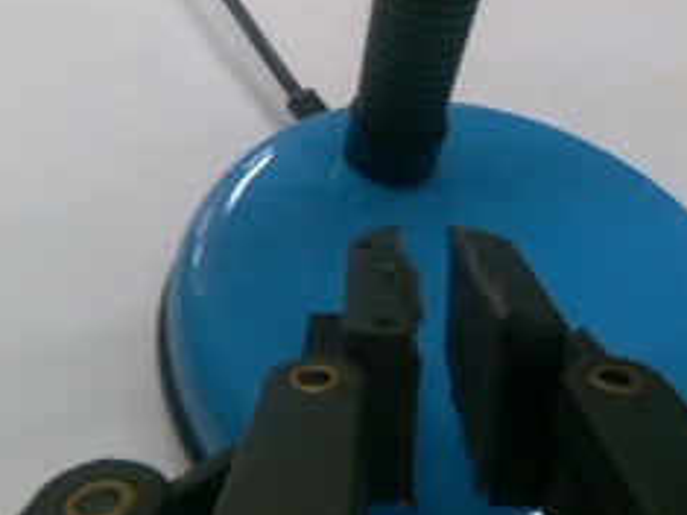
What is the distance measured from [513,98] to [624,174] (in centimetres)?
7.8

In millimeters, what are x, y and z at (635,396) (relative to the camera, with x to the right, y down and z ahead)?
(31, 15, 67)

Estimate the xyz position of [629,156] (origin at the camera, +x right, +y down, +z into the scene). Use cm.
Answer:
(10.0, -3.5, 22.0)

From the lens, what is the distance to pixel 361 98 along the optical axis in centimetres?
15.0

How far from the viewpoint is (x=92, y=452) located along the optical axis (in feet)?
0.423

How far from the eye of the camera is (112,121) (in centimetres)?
20.1

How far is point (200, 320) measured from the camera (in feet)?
0.416

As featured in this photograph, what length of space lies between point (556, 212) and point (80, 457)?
0.121m

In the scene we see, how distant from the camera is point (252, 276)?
0.133 metres

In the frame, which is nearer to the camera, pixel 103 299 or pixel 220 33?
pixel 103 299

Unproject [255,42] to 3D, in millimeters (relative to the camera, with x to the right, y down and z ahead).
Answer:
(-29, -72, 216)

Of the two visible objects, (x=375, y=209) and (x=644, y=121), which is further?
(x=644, y=121)

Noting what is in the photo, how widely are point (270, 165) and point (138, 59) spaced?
0.098 meters

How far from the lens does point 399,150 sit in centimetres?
15.1

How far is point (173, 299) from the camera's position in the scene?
0.135m

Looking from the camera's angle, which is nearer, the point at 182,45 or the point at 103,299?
the point at 103,299

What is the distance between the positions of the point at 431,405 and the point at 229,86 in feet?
0.501

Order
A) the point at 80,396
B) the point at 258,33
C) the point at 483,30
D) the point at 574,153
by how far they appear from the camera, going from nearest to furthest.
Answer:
1. the point at 80,396
2. the point at 574,153
3. the point at 258,33
4. the point at 483,30

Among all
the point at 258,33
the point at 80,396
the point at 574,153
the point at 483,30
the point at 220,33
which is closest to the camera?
the point at 80,396

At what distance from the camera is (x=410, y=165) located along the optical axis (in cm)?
15.3

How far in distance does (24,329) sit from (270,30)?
154 mm

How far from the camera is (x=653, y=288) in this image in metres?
0.141

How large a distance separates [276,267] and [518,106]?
0.454 ft
